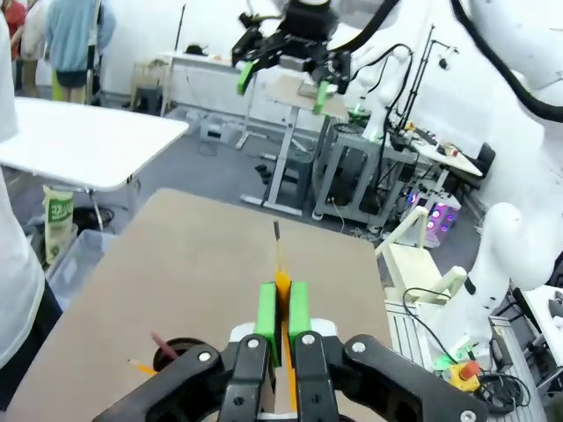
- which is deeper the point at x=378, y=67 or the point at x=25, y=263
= point at x=378, y=67
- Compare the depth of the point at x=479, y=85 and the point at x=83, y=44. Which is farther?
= point at x=479, y=85
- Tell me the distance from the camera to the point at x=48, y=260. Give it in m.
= 1.36
